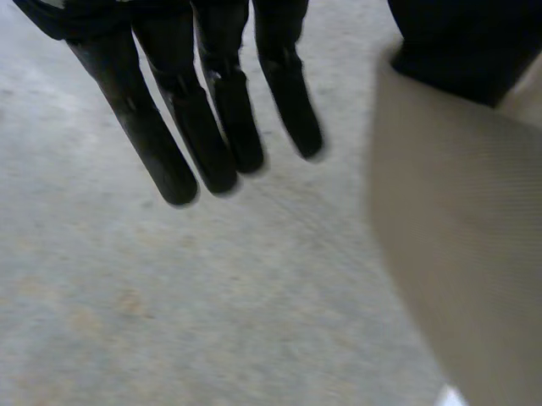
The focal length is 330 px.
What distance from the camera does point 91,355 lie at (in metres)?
0.424

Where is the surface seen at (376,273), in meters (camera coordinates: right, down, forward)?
(0.154, 0.100, 0.487)

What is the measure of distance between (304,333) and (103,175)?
374 millimetres

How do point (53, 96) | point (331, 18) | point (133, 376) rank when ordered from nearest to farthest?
point (133, 376) → point (53, 96) → point (331, 18)

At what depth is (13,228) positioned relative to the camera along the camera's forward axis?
0.464m

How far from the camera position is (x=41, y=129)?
1.684 feet

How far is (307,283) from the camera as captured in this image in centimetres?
47.4

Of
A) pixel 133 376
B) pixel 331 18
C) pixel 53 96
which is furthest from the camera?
pixel 331 18

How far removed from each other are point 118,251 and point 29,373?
0.178 metres

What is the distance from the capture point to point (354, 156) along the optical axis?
1.783ft

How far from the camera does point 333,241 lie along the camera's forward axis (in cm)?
49.6

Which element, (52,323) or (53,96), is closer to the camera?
(52,323)

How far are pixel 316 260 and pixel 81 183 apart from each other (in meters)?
0.366

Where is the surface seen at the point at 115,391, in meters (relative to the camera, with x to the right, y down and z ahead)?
(-0.196, 0.233, 0.414)

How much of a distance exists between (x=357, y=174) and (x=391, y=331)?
0.240 m

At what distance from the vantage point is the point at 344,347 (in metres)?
0.451

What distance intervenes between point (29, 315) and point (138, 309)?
14.0cm

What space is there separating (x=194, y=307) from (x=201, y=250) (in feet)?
0.257

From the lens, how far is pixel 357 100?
579 millimetres

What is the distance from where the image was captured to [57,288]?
1.459 feet

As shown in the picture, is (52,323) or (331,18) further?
(331,18)

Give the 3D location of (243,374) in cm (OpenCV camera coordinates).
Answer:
(-3.7, 22.0, 43.1)

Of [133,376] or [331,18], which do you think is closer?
[133,376]
